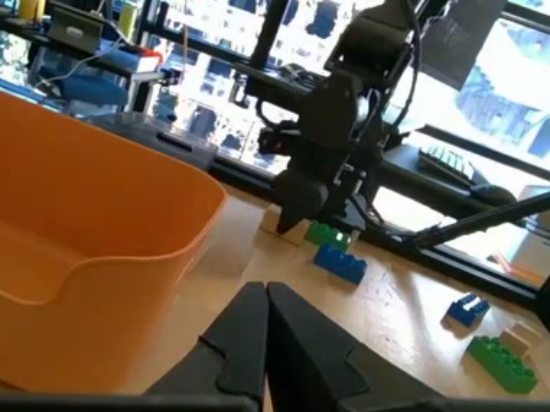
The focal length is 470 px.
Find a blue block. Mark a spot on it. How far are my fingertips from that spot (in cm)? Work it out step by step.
Where the fingertips would meet: at (265, 304), depth ≈ 11.0 cm
Blue block: at (331, 259), depth ≈ 60.4 cm
Ahead = object depth − fingertip depth = 60.4 − 11.0 = 49.4 cm
Right of the fingertips ≈ 13.1 cm
Down from the fingertips ≈ 2.8 cm
Distance = √(ahead² + right² + down²) = √(49.4² + 13.1² + 2.8²) = 51.2 cm
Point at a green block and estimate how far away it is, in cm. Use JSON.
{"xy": [501, 363], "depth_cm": 49.5}
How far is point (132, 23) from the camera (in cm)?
245.8
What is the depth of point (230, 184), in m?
0.780
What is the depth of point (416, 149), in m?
1.316
